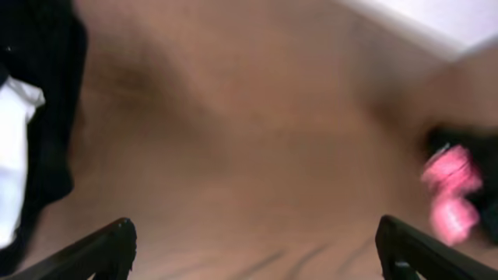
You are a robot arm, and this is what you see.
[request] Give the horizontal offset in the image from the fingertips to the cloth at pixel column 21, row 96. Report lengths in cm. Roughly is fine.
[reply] It comes to 15 cm left.
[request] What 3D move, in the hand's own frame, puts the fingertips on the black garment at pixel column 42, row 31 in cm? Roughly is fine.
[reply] 18 cm left, 6 cm up and 16 cm forward in the hand's frame.
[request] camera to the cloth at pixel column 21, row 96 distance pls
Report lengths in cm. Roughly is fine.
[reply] The cloth at pixel column 21, row 96 sits about 17 cm away.
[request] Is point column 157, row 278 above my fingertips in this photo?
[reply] No.
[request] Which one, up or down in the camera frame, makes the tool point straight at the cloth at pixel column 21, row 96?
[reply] The gripper should go up.
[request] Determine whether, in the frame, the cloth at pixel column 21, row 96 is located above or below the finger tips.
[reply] In the frame, the cloth at pixel column 21, row 96 is above the finger tips.
